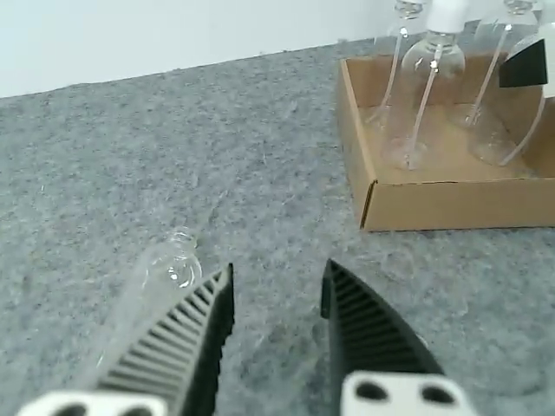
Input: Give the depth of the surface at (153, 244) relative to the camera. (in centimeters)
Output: 31.3 centimeters or so.
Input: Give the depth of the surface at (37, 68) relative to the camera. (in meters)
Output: About 0.482 meters.
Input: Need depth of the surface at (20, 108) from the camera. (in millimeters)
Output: I'd say 462 millimeters.
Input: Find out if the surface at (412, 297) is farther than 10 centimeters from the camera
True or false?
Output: True
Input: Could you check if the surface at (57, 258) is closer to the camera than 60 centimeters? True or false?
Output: True
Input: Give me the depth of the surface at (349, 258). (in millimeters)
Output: The depth is 295 millimeters.
